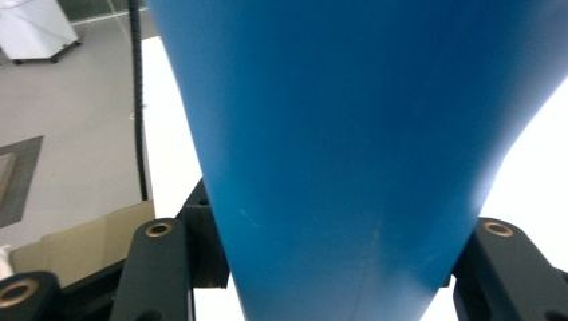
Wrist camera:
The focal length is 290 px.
> Estimate, in the real 3D scene, the distance from the surface at (x=367, y=286) to the surface at (x=129, y=92). I need it in m.
1.95
> Estimate, in the real 3D scene, the distance from the surface at (x=54, y=80) to the surface at (x=165, y=190). I need it in m.
2.26
> Estimate, in the real 3D scene, the distance from the surface at (x=75, y=94) to the surface at (x=217, y=282). I need it in m.
2.17
> Give me the depth of the surface at (x=54, y=80). I need it in m.
1.94
> What's the depth of the surface at (x=367, y=286) in this frame? I need it in m.
0.06
> Which has the larger depth value, the surface at (x=52, y=22) or the surface at (x=165, y=190)?
surface at (x=52, y=22)
> 0.058 m — is the surface at (x=217, y=282) closer than that to the camera? Yes or no?
No.
> How far back from the lens is the surface at (x=129, y=92)? I need it in m.
1.73
